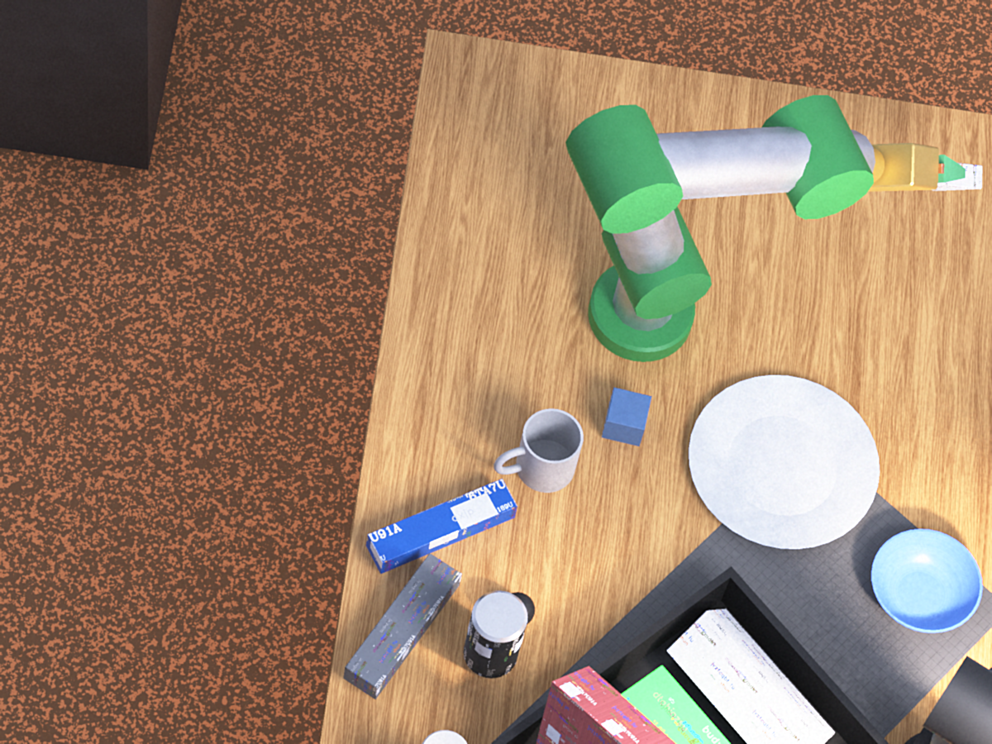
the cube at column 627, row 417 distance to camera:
12.7 feet
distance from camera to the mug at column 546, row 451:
12.7 feet
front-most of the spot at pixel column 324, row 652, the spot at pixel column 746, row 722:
The spot at pixel column 746, row 722
